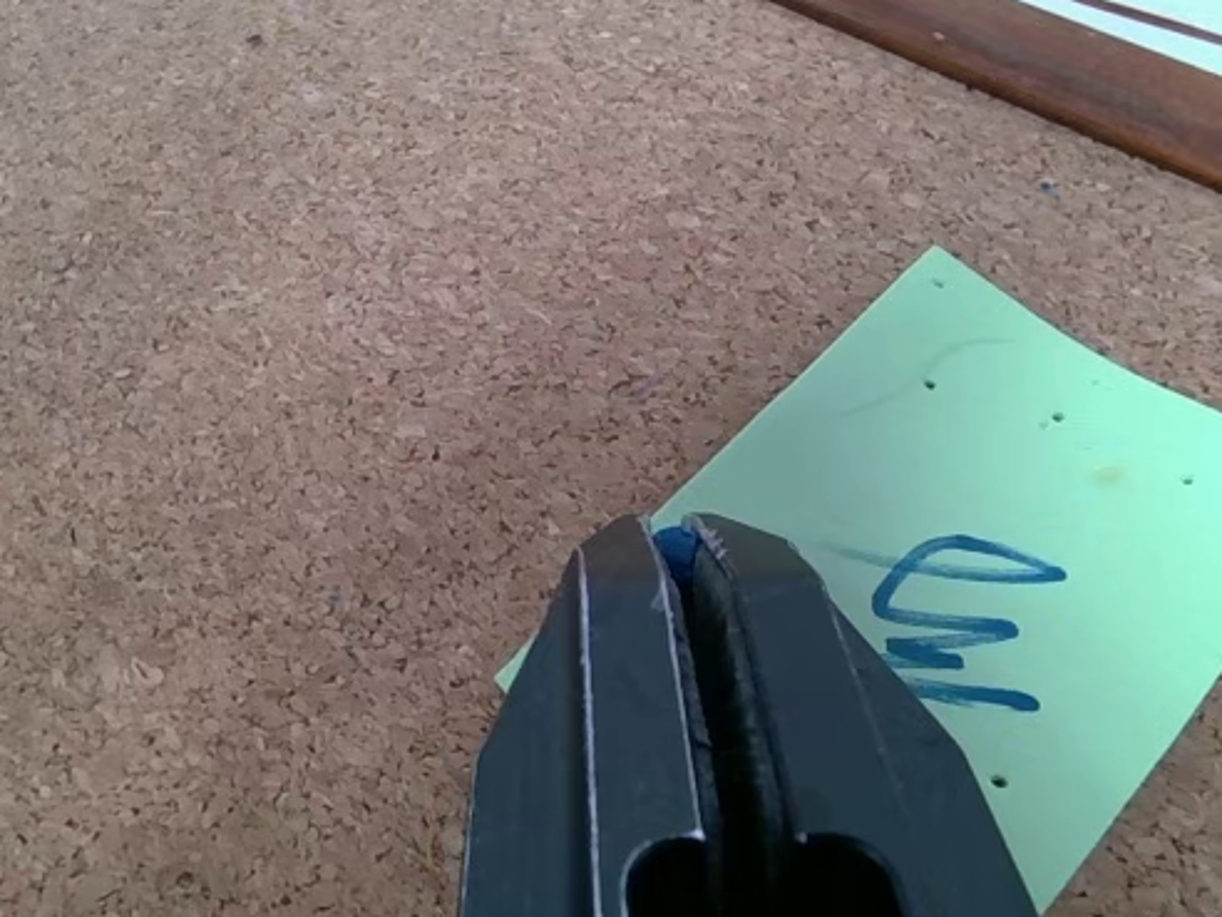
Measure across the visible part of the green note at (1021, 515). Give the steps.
True size: about 5.4 cm
Edge pixels: (843, 337), (1201, 695)
Size in the image = sqrt((1201 - 843)^2 + (695 - 337)^2) = 506 px
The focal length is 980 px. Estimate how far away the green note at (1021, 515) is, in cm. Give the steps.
Depth = focal length * true size / size in the image = 980 * 5.4 / 506 = 10.5 cm
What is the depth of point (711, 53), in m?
0.152
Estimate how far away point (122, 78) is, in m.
0.165
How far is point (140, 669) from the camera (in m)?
0.109
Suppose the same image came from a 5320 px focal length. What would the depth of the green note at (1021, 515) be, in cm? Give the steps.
Depth = focal length * true size / size in the image = 5320 * 5.4 / 506 = 56.8 cm
